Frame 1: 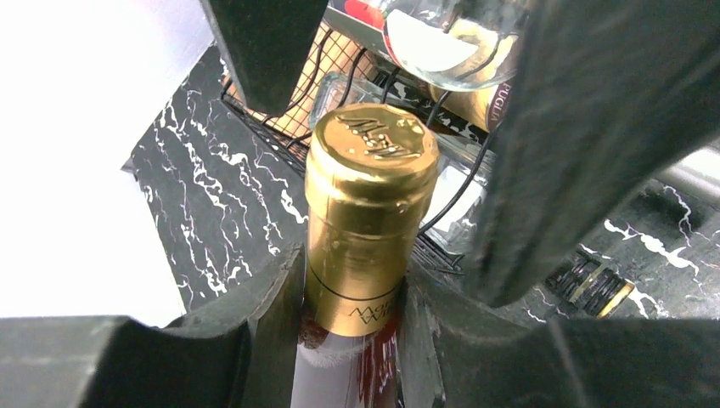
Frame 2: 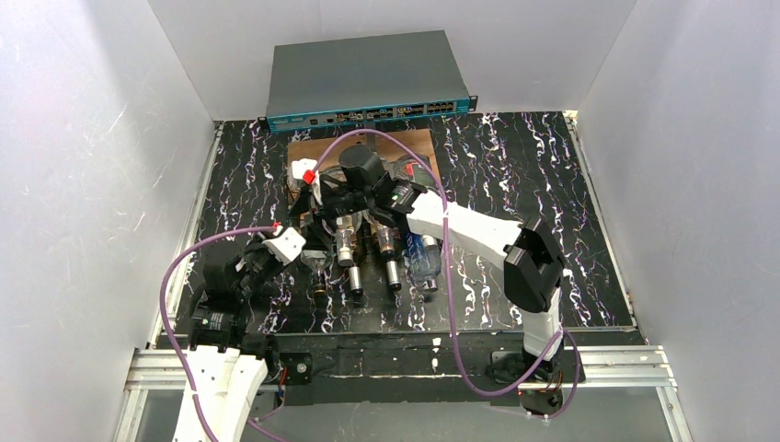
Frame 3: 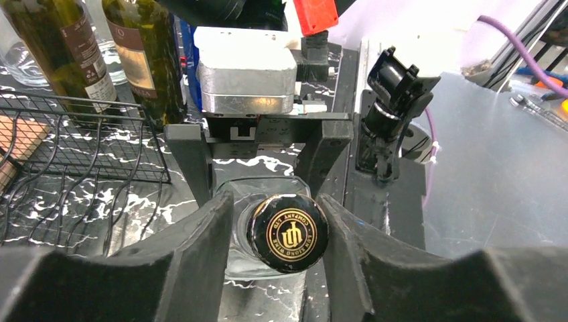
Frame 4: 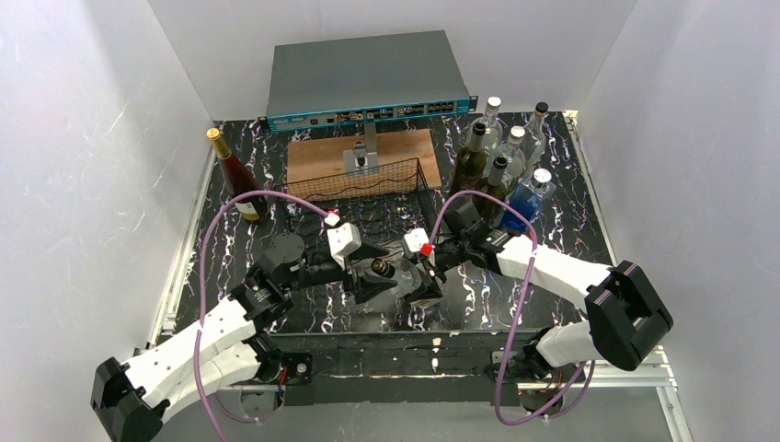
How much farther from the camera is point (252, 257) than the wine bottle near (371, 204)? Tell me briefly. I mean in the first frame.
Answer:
Roughly 14.2 inches.
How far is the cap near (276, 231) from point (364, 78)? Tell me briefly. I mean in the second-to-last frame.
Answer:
~22.6 inches
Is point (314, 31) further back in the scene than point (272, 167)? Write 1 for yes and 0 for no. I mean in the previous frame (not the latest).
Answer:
0
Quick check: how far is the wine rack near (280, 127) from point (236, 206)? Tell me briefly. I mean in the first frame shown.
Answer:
~4.5 inches
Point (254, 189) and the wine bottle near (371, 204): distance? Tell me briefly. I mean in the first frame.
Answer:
Roughly 16.0 inches in a straight line.
